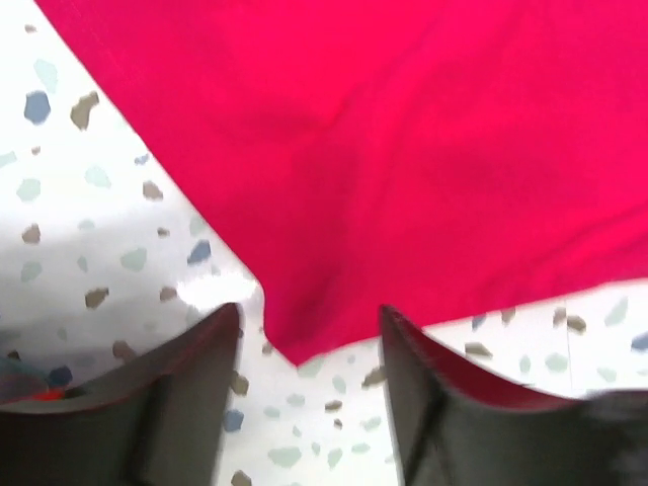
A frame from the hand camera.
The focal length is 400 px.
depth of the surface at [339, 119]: 19.7 cm
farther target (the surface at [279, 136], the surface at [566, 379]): the surface at [566, 379]
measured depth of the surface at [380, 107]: 19.7 cm
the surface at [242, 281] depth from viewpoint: 21.5 cm
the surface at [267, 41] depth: 18.8 cm
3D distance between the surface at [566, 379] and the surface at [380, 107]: 19.9 cm
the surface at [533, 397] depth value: 6.4 cm
